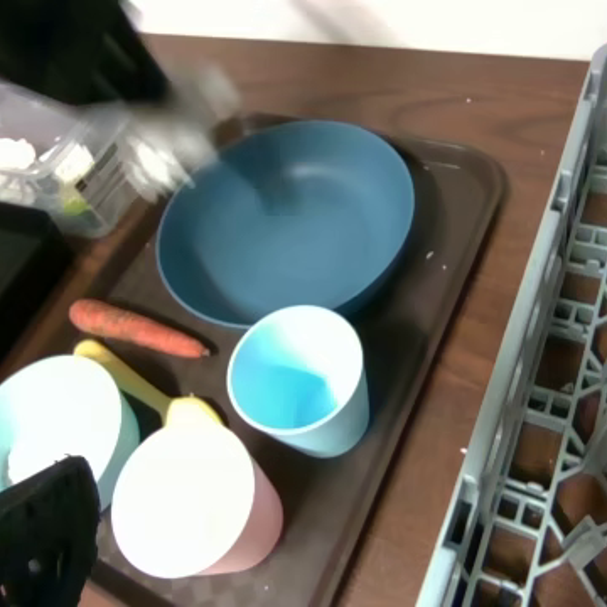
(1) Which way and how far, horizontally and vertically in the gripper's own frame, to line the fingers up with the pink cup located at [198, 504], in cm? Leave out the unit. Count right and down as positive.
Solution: [-8.0, 13.5]
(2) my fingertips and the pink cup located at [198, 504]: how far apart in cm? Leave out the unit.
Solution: 20.6
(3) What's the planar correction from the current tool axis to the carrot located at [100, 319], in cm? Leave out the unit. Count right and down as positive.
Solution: [-20.3, 12.0]
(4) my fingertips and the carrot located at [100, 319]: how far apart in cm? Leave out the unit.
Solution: 39.0
